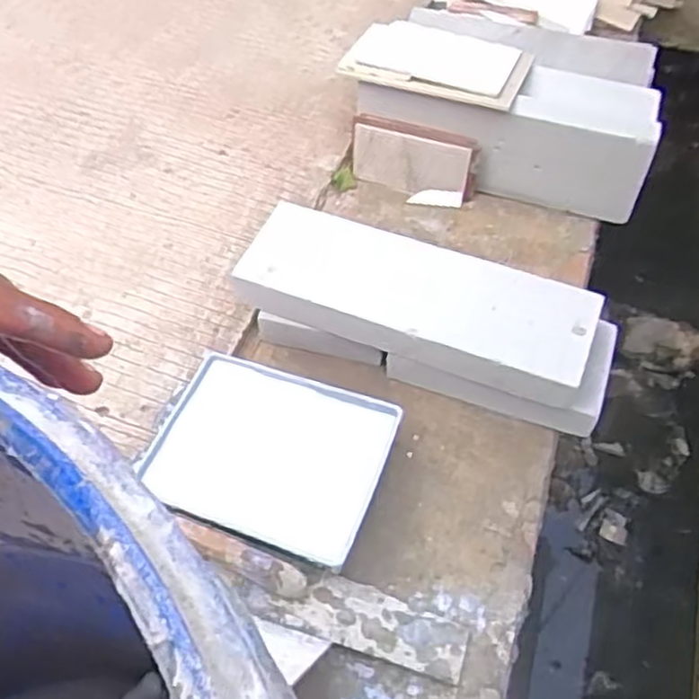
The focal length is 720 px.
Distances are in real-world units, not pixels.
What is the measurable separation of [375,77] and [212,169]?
0.396 meters

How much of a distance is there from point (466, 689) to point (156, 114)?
1371mm

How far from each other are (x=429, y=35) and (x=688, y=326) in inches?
41.26

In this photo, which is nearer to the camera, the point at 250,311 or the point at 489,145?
the point at 250,311

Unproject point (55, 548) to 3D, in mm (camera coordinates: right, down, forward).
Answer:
(-187, 126, 454)

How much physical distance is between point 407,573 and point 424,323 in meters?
0.384

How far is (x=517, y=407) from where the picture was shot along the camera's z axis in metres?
1.200

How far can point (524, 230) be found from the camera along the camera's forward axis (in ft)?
4.856

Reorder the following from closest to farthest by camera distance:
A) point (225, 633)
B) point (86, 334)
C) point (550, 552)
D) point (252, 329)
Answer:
1. point (225, 633)
2. point (86, 334)
3. point (252, 329)
4. point (550, 552)

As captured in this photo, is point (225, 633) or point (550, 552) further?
point (550, 552)

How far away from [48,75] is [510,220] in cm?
116.0

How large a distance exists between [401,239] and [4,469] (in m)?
0.974

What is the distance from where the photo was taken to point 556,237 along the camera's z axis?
146.8 centimetres

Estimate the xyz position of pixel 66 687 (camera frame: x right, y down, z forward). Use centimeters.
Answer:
(-29.8, 35.7, 75.6)

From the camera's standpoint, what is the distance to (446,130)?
145.2 centimetres

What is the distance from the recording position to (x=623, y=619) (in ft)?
4.893

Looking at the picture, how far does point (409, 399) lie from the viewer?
1.245m

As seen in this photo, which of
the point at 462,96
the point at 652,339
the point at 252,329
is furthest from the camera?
the point at 652,339

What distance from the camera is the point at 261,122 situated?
1644 mm

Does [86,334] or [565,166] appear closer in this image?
[86,334]

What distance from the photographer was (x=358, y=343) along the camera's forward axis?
1.231 metres

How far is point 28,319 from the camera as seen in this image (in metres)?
0.238

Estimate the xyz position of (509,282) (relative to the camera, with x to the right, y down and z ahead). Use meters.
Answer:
(0.263, -0.110, 1.176)
